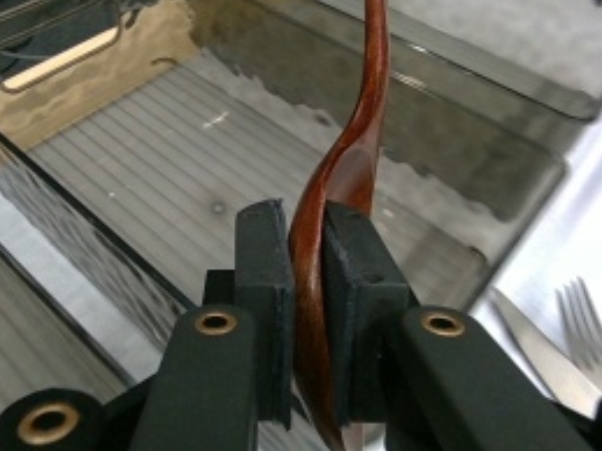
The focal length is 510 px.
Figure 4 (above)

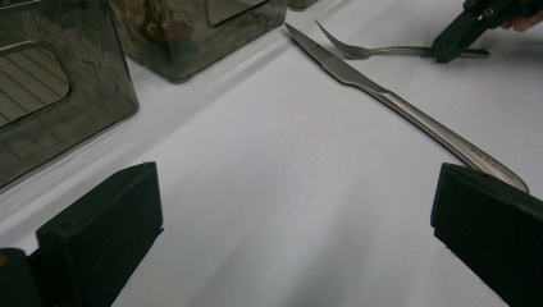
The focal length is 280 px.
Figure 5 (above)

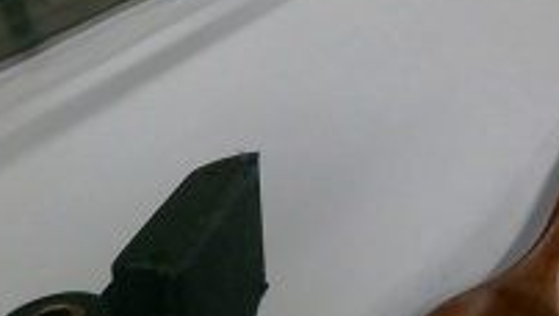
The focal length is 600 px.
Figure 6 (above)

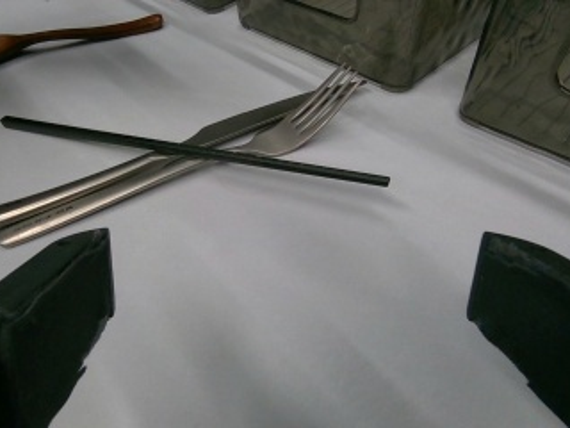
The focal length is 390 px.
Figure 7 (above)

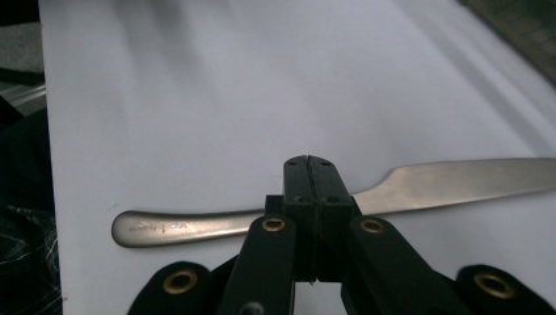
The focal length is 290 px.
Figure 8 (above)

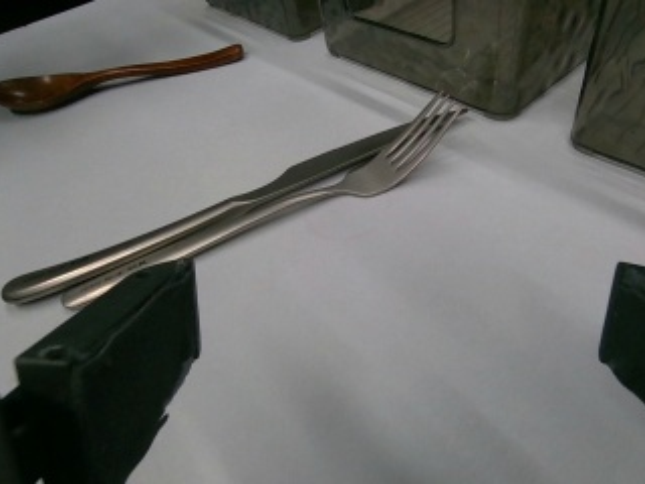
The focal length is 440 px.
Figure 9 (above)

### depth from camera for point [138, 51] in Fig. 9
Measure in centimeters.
About 37.4 centimetres

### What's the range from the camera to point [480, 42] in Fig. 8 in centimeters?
About 15.6 centimetres

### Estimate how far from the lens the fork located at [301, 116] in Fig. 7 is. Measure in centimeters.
About 21.0 centimetres

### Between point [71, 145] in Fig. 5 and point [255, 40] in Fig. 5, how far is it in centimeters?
About 17.5 centimetres

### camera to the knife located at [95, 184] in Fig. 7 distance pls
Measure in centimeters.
About 18.8 centimetres

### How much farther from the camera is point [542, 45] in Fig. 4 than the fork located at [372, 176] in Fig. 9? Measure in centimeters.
16.2 centimetres

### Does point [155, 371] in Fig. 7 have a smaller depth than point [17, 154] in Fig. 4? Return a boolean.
True

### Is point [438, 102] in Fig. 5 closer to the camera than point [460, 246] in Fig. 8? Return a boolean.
False

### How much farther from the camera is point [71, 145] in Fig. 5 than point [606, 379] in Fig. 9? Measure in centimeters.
3.1 centimetres

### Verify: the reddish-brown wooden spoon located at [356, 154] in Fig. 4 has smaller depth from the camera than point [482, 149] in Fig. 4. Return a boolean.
True

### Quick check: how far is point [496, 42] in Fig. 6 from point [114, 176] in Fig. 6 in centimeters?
About 13.4 centimetres

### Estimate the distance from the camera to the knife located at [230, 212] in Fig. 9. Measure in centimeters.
About 20.7 centimetres

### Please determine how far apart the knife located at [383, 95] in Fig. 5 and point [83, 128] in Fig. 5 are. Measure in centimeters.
About 20.4 centimetres

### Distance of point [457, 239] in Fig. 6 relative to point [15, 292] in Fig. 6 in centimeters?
About 11.0 centimetres

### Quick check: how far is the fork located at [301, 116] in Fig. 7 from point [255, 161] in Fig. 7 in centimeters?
About 4.2 centimetres

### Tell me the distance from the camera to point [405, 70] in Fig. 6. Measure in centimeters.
About 19.8 centimetres

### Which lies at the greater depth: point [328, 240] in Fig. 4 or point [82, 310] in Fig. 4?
Point [82, 310] in Fig. 4

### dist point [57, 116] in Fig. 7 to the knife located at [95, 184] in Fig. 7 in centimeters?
About 8.8 centimetres

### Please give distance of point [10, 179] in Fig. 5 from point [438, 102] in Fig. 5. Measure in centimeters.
About 28.6 centimetres

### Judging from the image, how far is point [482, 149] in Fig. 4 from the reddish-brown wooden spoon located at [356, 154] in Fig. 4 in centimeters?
About 13.6 centimetres

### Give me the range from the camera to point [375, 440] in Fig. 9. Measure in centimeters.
About 13.3 centimetres

